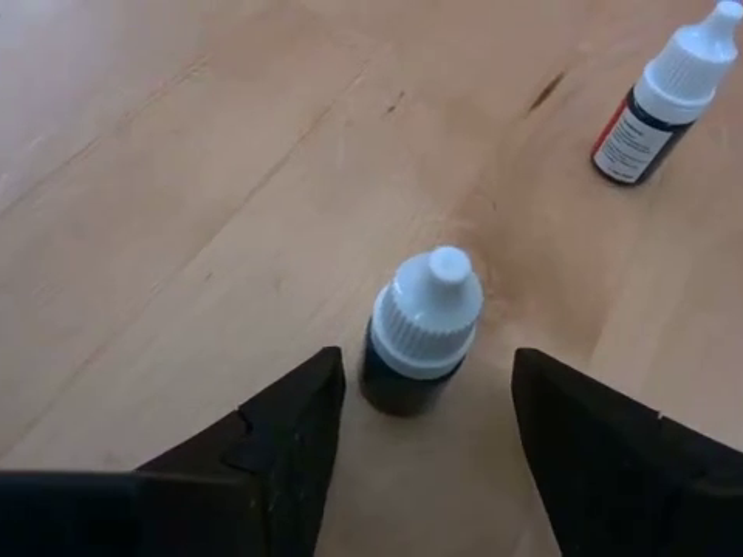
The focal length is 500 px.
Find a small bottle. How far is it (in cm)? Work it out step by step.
Location: (667, 99)
Edges: (645, 68), (700, 112)
Span in pixels = sqrt((700 - 645)^2 + (112 - 68)^2) = 70 px
Physical span ≈ 1.7 cm
Depth = focal length * physical span / span in pixels = 500 * 1.7 / 70 = 12.1 cm
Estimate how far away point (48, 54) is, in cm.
14.0
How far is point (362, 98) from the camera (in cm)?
14.3
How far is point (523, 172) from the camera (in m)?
0.135
